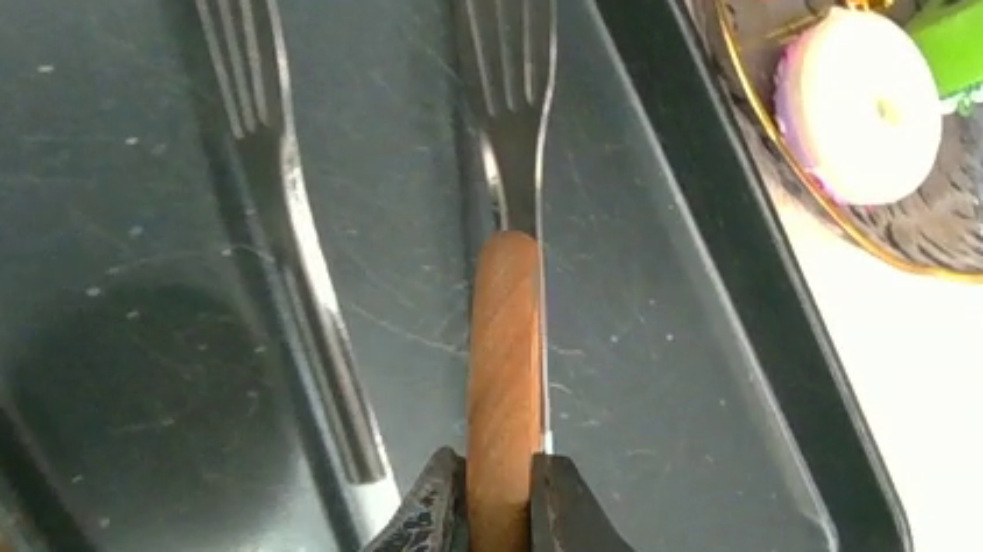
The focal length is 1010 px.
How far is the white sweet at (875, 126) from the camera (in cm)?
35.8
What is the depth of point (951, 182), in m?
0.415
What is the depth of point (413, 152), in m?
0.292
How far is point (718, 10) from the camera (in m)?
0.309
